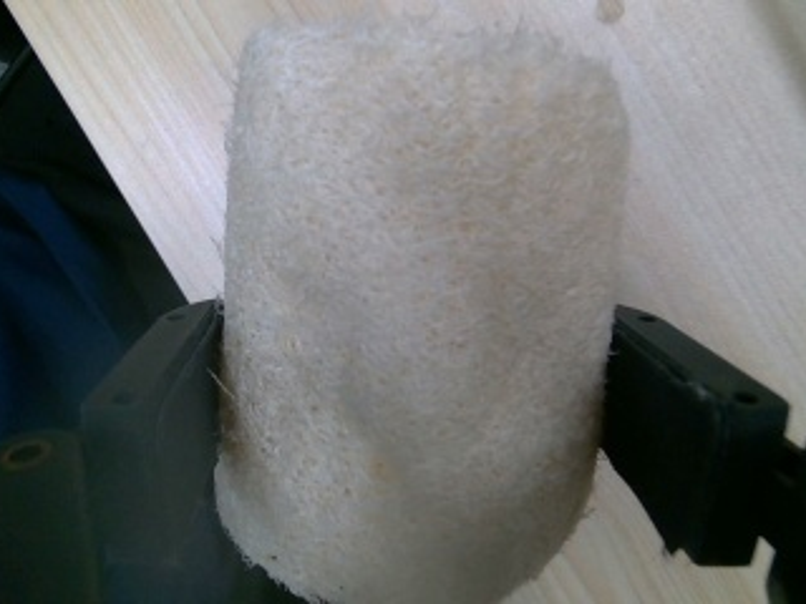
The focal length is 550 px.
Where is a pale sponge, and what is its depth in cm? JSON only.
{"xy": [426, 139], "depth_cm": 6.4}
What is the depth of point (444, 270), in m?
0.068
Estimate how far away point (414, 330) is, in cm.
6.9
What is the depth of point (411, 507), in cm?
7.5
